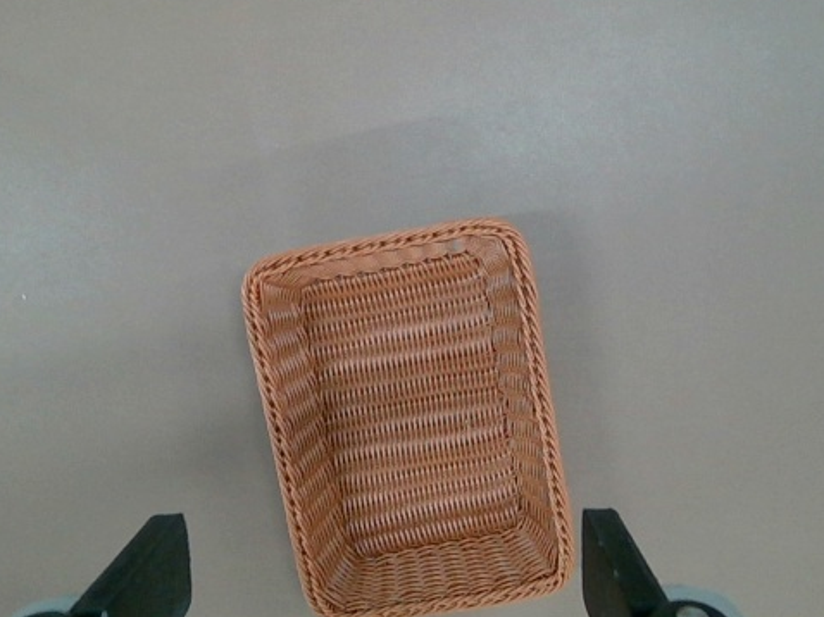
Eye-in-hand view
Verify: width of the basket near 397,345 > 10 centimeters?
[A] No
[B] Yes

B

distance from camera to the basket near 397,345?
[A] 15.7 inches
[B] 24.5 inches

B

